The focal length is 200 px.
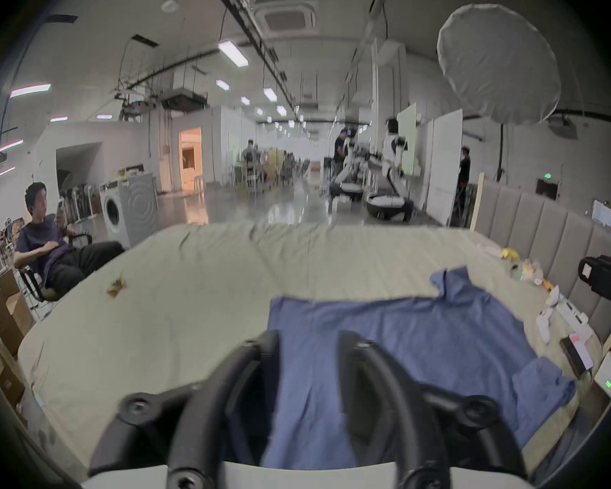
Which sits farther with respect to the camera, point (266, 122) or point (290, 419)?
point (266, 122)

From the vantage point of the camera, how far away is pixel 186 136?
18.548ft

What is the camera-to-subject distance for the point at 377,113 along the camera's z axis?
4.737 metres

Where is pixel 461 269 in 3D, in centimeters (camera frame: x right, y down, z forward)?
(53.0, 8.3, 53.7)

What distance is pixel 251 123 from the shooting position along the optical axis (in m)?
6.504

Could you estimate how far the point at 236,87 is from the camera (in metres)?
5.317

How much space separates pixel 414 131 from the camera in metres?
3.163

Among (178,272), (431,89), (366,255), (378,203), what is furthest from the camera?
(431,89)

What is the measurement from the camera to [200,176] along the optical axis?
19.219ft

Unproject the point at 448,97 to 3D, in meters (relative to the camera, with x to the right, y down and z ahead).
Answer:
(4.857, -5.079, 4.349)

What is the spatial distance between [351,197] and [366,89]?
4.859 meters

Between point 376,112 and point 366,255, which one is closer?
point 366,255

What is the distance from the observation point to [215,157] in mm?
5946

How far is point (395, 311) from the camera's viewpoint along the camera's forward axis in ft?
1.455

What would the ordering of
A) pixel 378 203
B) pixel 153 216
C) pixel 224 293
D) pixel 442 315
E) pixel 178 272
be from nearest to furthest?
pixel 442 315, pixel 224 293, pixel 178 272, pixel 153 216, pixel 378 203

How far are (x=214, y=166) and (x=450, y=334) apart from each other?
23.864 ft

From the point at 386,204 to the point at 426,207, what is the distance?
119.7 centimetres

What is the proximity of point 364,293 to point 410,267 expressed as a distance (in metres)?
0.252

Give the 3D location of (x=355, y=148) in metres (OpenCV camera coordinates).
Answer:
(0.984, -1.900, 3.540)

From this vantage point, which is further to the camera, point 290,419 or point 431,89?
point 431,89

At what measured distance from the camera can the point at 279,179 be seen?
20.959ft

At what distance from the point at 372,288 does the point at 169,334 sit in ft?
1.776

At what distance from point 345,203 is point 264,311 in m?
3.251
